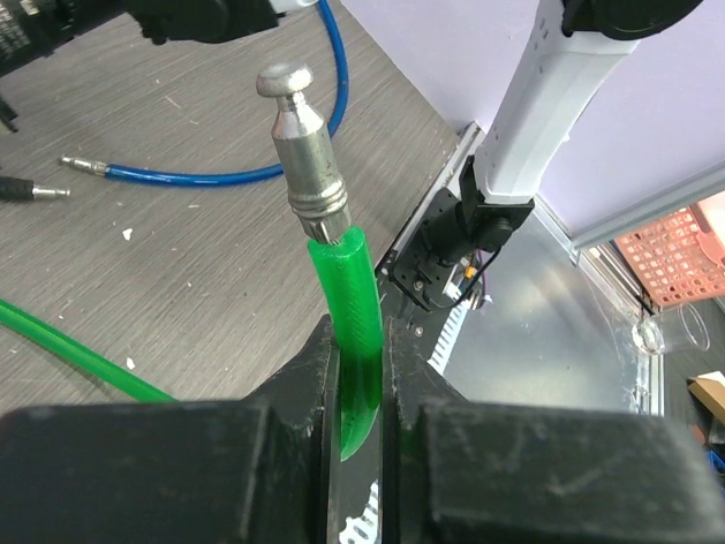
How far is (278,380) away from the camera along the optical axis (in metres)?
0.091

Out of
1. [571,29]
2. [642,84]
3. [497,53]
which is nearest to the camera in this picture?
[571,29]

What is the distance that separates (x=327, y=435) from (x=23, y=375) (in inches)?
11.98

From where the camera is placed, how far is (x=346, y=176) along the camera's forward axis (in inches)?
21.55

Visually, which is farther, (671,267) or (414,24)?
(671,267)

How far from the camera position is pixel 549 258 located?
2.499 ft

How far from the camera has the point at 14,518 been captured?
3.0 cm

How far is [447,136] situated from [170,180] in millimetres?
464

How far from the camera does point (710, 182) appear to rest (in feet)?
2.138

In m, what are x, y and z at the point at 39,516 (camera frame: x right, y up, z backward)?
(-0.022, -0.016, -0.030)

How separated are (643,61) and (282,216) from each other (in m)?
0.546

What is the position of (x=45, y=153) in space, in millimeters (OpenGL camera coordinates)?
(-250, 93, -354)

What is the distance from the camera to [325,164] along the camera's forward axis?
0.269ft

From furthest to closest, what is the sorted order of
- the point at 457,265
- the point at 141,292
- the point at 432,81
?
1. the point at 432,81
2. the point at 457,265
3. the point at 141,292

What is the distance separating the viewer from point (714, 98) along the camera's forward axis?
1.994 ft

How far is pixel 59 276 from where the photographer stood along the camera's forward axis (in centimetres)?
32.8

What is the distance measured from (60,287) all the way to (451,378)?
0.391 meters

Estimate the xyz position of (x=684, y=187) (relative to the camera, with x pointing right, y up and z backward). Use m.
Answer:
(0.492, 0.130, -0.683)

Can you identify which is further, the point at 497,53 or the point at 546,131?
the point at 497,53

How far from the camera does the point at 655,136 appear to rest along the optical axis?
67.0cm

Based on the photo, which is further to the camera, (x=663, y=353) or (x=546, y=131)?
(x=663, y=353)

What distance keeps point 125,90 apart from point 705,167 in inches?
30.40

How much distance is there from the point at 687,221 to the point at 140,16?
3.047ft
